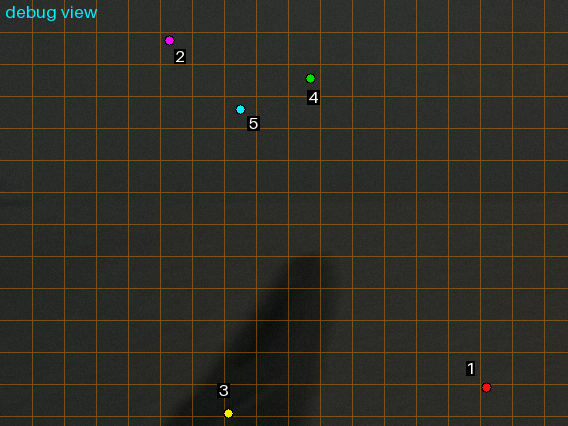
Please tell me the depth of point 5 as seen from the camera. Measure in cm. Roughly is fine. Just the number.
74

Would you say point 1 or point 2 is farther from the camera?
point 2

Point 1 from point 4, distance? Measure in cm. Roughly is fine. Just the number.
45

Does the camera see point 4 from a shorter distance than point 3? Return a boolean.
false

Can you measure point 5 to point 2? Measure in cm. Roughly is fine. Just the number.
9

